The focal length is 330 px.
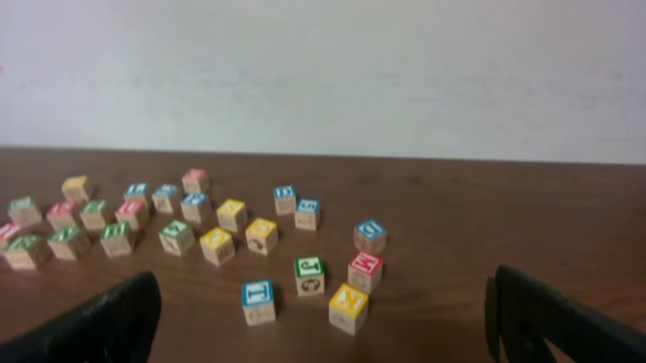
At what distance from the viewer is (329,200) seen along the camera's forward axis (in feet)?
1.702

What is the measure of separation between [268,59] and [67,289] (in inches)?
17.10

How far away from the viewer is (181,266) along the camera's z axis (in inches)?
16.06

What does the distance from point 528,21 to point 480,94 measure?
0.119m

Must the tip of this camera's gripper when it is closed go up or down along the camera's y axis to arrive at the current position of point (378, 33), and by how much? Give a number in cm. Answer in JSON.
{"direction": "up", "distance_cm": 26.7}

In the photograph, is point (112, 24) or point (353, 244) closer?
point (353, 244)

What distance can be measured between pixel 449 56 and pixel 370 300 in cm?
40.0

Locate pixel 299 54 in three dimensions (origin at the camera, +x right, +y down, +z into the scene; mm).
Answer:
(-35, -210, 549)

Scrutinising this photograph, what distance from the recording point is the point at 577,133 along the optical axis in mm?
564

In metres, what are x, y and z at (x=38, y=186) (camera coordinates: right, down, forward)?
(-0.502, 0.011, 0.579)

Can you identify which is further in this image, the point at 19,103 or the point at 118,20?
the point at 19,103

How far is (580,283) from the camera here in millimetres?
369

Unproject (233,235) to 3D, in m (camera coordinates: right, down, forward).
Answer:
(-0.120, 0.077, 0.454)

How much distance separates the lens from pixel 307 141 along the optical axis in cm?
63.4

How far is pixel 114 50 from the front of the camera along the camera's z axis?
0.580 meters

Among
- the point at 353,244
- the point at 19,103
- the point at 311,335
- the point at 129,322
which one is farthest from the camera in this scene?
the point at 19,103

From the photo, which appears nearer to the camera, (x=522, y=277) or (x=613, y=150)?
(x=522, y=277)

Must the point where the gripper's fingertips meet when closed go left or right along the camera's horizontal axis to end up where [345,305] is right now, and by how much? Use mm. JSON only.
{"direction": "right", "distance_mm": 25}

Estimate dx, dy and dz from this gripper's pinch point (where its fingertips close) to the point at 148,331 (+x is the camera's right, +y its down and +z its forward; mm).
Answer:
(-45, 5, -9)

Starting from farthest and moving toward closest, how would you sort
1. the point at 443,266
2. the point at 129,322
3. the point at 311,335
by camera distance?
1. the point at 443,266
2. the point at 311,335
3. the point at 129,322

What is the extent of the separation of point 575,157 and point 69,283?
80.9 cm

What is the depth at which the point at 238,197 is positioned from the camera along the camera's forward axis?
21.01 inches

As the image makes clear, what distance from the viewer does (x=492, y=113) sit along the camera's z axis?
563 millimetres

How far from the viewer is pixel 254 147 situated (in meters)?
0.654

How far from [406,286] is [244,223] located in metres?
0.236

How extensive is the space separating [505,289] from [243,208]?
40.8 cm

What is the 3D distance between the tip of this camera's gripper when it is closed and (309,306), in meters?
0.281
